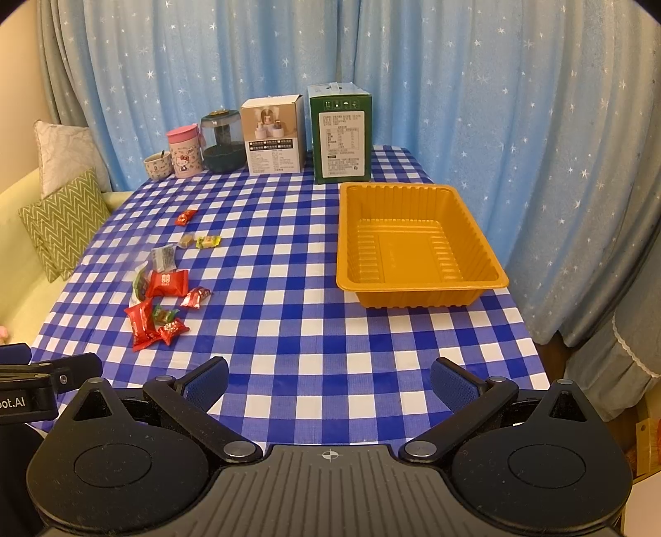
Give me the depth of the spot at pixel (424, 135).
It's about 84.7cm away.
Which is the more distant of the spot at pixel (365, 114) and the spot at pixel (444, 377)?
The spot at pixel (365, 114), it's more distant.
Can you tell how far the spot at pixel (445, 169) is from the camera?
Approximately 90.6cm.
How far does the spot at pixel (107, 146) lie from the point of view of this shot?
Roughly 109.1cm from the viewpoint.
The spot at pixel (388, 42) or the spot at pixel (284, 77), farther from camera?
It's the spot at pixel (284, 77).
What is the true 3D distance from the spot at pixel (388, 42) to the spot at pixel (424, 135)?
Roughly 31.9cm.
